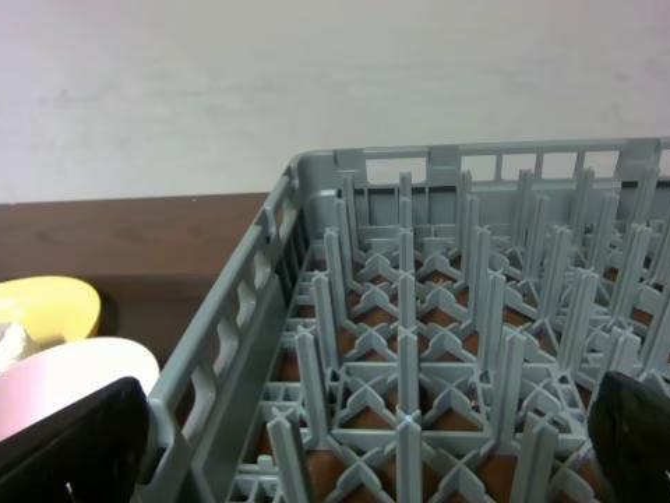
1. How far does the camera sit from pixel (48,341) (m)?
The depth is 0.387 meters.
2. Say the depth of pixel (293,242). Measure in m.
0.433 meters from the camera.
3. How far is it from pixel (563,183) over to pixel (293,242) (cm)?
I'd say 27.7 centimeters.
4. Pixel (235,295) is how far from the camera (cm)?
28.5 centimeters.
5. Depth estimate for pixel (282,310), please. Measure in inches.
The depth is 14.3 inches.
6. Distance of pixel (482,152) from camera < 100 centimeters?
Yes.
